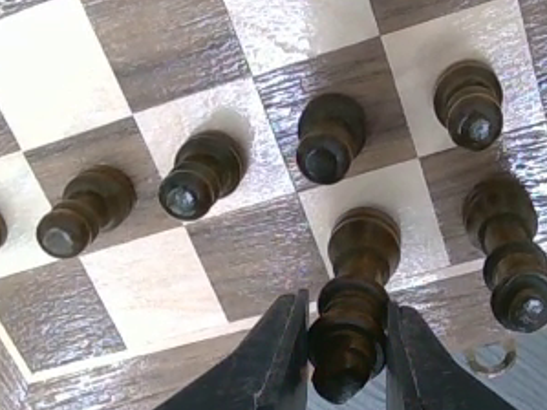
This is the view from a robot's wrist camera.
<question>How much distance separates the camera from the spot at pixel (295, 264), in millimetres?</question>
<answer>About 183 millimetres.</answer>
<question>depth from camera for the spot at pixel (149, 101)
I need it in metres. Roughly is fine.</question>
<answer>0.17 metres from the camera.</answer>
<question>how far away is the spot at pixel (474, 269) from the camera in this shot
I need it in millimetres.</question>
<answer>Looks like 175 millimetres.</answer>
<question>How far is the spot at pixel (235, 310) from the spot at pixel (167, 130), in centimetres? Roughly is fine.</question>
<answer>Straight line: 5 centimetres.</answer>
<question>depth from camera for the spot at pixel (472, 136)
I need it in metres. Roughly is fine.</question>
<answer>It's about 0.13 metres away.</answer>
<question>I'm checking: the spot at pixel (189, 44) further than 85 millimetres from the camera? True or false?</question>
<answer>true</answer>
